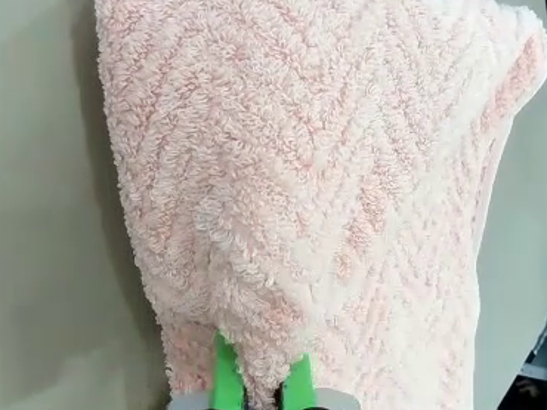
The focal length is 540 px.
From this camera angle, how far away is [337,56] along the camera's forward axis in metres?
0.134

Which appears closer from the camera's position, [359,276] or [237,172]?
[237,172]

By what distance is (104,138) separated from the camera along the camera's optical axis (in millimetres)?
156

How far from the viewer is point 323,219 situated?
13.5 centimetres

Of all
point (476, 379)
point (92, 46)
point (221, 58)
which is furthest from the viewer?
point (476, 379)

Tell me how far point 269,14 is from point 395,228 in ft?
0.241

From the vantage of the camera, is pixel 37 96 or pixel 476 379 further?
pixel 476 379

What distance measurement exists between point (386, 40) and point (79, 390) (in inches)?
5.44

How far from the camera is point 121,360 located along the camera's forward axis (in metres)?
0.165

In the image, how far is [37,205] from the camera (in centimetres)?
14.1

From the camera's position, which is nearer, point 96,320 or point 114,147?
point 114,147

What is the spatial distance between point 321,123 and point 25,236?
0.086 m

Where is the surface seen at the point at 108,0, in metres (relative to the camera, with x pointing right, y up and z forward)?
(-0.041, 0.051, 0.123)

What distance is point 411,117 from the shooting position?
0.491 ft

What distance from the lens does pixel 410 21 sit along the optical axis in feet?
0.479

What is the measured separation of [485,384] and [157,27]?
483 millimetres

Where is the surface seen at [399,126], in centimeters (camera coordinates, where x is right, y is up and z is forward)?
(3.6, 2.2, 14.7)

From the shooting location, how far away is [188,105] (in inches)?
4.96

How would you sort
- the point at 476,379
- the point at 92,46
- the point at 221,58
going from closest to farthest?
the point at 221,58 < the point at 92,46 < the point at 476,379

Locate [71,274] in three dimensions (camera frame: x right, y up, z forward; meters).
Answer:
(-0.060, -0.020, 0.150)

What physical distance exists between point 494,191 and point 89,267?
388 mm

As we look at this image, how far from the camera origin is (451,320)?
0.201m

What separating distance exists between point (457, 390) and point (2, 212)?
0.194 meters
